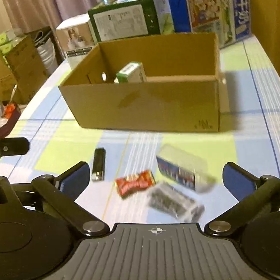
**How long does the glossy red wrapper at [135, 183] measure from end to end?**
About 7 cm

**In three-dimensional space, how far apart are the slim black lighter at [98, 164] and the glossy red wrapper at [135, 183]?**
About 10 cm

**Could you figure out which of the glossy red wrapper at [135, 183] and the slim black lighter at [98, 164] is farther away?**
The slim black lighter

